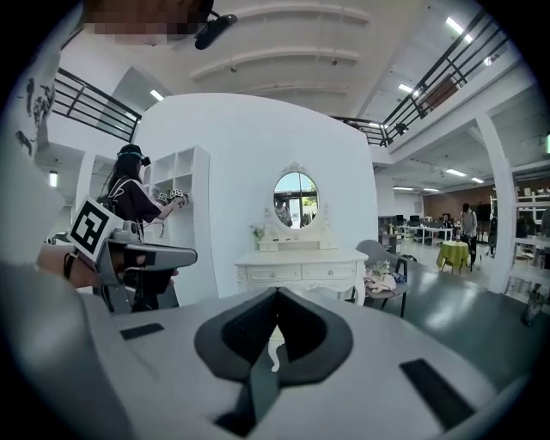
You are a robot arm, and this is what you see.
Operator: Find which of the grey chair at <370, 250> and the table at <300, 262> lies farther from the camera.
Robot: It's the grey chair.
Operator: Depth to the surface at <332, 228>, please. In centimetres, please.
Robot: It's roughly 121.3 cm from the lens.
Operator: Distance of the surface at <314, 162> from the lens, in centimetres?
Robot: Its depth is about 122.0 cm.
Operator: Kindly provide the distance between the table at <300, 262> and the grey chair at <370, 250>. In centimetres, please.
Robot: roughly 82.1 cm
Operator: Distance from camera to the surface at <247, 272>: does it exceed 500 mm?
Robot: Yes.
